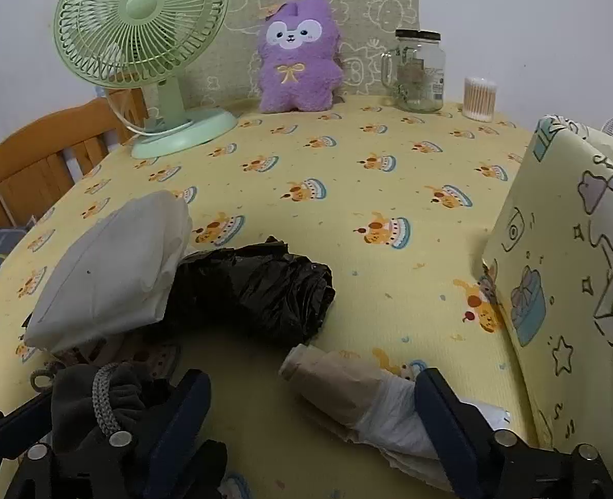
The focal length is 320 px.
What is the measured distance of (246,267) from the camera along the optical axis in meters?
0.14

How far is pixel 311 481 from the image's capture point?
0.09 metres

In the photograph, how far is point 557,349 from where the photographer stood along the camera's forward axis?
0.271 feet

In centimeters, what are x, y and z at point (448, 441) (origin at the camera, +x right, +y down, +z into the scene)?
(4.0, 5.2, 7.0)

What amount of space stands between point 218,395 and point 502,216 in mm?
157

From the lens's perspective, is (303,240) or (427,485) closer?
(427,485)

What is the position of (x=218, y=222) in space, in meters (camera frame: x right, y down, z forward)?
(-0.067, -0.021, 0.235)

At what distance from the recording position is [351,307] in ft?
0.52

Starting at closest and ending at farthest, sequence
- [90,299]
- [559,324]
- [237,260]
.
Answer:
[559,324]
[90,299]
[237,260]

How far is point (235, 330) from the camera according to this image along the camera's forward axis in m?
0.15

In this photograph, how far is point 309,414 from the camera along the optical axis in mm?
115

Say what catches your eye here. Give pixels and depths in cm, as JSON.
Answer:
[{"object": "yellow tablecloth", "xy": [366, 185], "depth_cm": 25.9}]

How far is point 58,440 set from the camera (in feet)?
0.25

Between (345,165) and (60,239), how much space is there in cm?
29.8

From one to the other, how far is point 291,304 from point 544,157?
4.81 inches

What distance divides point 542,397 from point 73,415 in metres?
0.18

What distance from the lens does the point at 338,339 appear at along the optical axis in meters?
0.14

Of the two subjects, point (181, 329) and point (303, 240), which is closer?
point (181, 329)
